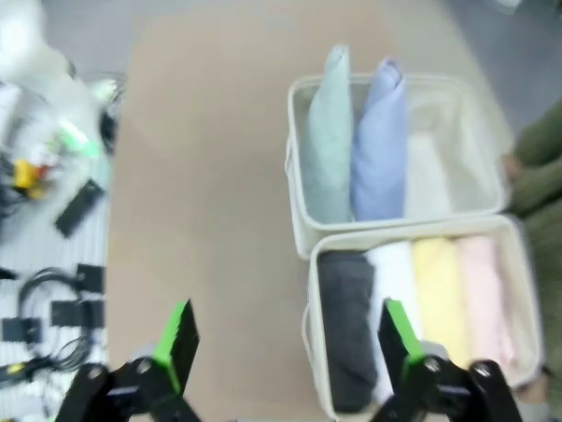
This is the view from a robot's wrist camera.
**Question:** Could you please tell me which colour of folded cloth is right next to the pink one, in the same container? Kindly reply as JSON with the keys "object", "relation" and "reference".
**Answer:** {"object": "yellow cloth", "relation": "next to", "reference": "pink cloth"}

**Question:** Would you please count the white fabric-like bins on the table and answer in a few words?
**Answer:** Two bins.

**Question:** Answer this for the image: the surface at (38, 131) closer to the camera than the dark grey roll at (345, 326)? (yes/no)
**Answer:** no

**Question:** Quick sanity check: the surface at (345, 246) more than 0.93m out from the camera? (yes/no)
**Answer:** no

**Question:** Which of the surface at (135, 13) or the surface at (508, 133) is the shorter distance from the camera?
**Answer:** the surface at (508, 133)

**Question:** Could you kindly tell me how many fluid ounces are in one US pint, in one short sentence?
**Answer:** One US pint is 16 US fluid ounces.

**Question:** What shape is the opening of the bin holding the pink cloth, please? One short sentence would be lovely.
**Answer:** It is roughly rectangular with rounded corners.

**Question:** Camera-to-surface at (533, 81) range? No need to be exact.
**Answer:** 1.78m

